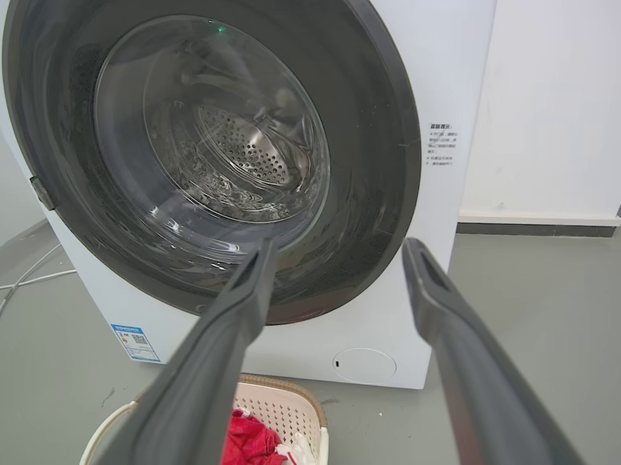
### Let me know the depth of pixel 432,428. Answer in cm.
54.8 centimetres

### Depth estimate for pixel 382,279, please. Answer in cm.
45.5 centimetres

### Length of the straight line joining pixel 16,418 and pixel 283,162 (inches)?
30.0 inches

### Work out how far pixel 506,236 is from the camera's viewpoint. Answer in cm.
100.1 centimetres

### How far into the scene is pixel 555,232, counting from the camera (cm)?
97.4 centimetres

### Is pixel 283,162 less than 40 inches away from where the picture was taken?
Yep

